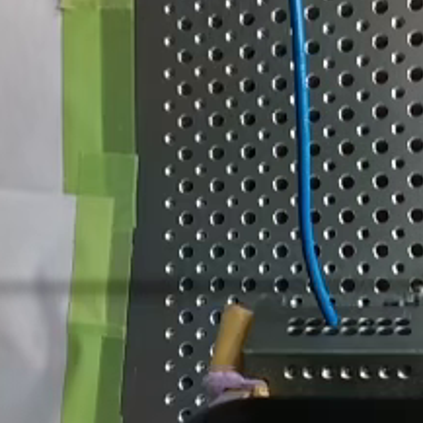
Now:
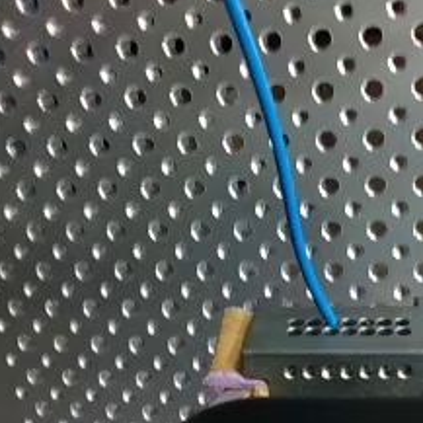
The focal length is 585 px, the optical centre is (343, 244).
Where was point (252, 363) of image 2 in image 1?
moved
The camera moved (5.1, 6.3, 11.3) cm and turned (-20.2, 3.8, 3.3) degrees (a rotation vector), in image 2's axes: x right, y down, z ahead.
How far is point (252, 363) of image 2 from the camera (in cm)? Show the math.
In image 1: it moved, so can't triangulate
Depth ≈ 12.6 cm
